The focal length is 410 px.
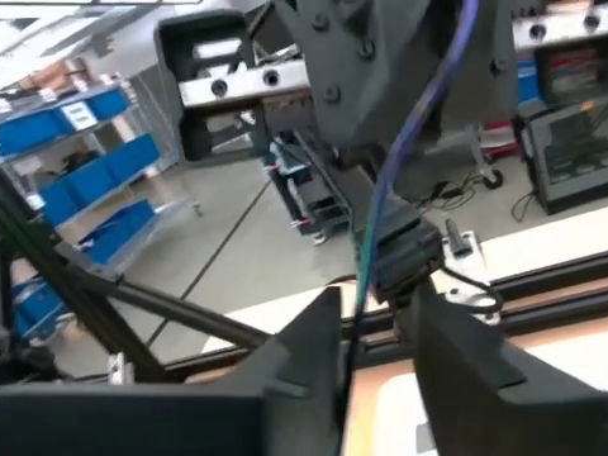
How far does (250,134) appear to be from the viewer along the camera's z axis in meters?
0.175

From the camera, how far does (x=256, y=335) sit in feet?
1.593

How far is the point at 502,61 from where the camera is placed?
0.135m

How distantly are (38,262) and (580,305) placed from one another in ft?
1.845

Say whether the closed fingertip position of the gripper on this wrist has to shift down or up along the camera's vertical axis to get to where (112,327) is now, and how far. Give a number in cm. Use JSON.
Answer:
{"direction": "down", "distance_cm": 10.2}

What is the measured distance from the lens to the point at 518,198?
2.165 metres

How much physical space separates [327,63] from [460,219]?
2.306 meters

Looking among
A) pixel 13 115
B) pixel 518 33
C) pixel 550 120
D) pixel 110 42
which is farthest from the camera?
pixel 110 42

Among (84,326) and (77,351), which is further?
(77,351)

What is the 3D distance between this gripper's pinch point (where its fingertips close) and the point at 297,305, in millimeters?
540

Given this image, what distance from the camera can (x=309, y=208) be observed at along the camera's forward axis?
2797mm

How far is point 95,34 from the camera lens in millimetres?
4397

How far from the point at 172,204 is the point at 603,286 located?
525.3cm

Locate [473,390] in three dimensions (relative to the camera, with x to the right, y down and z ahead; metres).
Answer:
(0.028, 0.027, 0.066)

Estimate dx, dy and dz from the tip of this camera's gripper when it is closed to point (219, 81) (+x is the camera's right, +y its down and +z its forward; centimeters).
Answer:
(-5.2, -7.6, 5.4)

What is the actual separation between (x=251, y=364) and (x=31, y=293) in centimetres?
381.8

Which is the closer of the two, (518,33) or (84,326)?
(518,33)

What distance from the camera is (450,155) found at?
2905 mm

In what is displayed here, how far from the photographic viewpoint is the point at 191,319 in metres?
0.484

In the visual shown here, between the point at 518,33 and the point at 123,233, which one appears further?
the point at 123,233

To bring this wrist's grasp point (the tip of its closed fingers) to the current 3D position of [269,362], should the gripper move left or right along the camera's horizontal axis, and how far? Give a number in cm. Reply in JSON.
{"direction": "left", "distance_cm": 2.5}

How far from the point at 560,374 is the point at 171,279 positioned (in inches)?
143.35

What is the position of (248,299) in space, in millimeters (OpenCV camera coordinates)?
(-336, 445, 2579)

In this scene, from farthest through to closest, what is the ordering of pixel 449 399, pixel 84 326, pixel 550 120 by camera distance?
pixel 550 120, pixel 84 326, pixel 449 399

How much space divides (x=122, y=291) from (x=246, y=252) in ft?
9.261

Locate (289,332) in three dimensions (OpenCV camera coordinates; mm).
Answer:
(-3, 19, 76)

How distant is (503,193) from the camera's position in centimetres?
230.1
